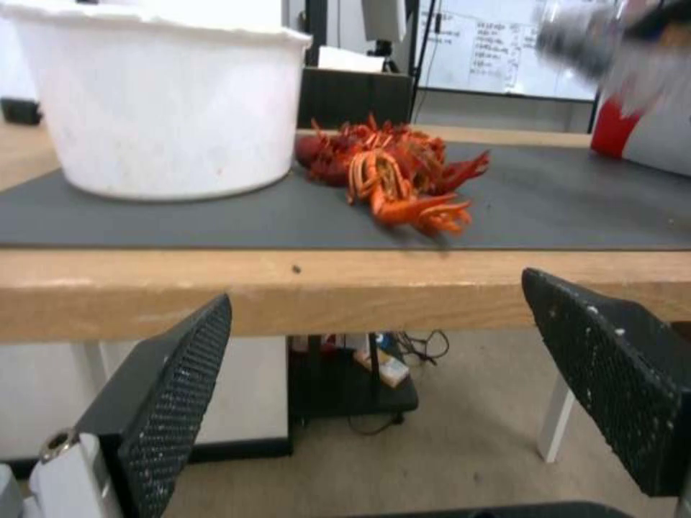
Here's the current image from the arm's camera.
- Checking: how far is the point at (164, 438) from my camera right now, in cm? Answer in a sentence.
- The estimated depth of the point at (164, 438) from the camera is 7.6 cm.
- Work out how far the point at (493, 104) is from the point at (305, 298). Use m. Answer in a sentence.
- The actual distance between the point at (493, 104) and the point at (305, 298) is close to 3.115 m.
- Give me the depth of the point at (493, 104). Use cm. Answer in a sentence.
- The distance between the lens and the point at (493, 104) is 284.5 cm.
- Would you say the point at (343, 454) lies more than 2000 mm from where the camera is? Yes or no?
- no
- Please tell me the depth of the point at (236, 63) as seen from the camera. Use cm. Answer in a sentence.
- Measured from the camera, the point at (236, 63) is 22.7 cm away.
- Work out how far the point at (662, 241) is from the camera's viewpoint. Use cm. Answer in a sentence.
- The camera is separated from the point at (662, 241) by 24.3 cm.
